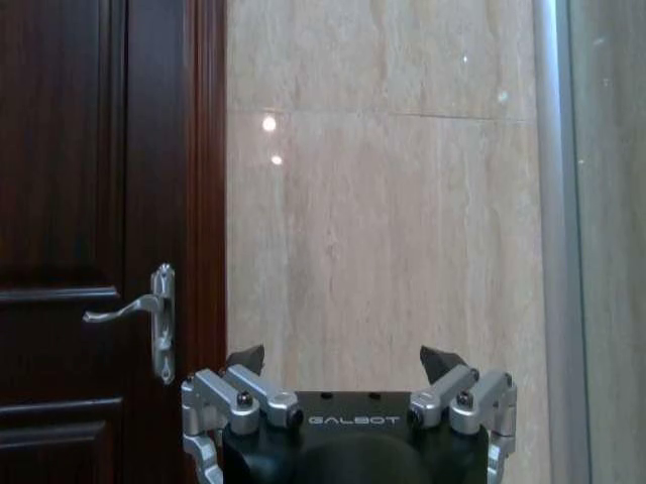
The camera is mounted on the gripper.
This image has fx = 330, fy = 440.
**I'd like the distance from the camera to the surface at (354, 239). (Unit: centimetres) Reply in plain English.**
It's about 49.7 cm away.

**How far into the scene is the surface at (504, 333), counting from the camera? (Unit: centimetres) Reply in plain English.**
51.8 cm.

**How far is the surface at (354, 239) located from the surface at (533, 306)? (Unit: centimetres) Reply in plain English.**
Just about 30.8 cm.

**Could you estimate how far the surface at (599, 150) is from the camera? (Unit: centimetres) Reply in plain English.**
49.2 cm from the camera.

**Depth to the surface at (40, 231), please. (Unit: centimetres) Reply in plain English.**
Roughly 53.0 cm.

